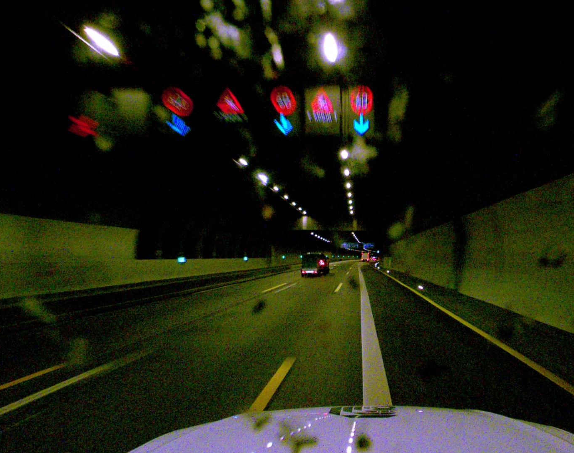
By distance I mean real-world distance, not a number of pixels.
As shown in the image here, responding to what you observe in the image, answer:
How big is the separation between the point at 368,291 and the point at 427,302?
4838 mm

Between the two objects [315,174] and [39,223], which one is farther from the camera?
[315,174]

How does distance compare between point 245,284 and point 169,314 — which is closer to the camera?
point 169,314

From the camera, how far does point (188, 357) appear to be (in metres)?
6.55

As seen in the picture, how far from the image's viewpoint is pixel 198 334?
28.1 ft

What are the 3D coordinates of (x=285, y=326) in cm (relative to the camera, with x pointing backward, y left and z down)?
(-917, -2, 222)

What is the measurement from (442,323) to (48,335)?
8.23 m

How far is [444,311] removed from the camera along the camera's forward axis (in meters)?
10.8

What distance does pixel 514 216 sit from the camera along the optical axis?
9.87 m

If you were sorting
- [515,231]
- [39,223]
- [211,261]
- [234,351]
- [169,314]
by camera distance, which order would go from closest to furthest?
[234,351]
[515,231]
[169,314]
[39,223]
[211,261]

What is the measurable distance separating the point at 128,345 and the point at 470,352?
5.88 meters

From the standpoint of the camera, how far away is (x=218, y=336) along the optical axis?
808cm

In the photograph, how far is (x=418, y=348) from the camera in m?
6.43

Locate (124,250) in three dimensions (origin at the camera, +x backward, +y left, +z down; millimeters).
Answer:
(-23792, 8499, 1369)

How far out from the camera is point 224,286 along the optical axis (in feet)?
73.6

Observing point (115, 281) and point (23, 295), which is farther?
point (115, 281)

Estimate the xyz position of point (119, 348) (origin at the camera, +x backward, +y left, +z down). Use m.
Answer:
(-7.41, 2.77, 2.07)

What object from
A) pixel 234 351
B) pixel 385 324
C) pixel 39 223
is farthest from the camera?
pixel 39 223

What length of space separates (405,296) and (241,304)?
631 centimetres

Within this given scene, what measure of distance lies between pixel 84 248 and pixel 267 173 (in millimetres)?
14039

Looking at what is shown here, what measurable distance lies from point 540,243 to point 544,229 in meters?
0.44

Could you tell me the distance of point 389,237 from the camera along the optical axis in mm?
45914

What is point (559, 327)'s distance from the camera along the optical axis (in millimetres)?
7158
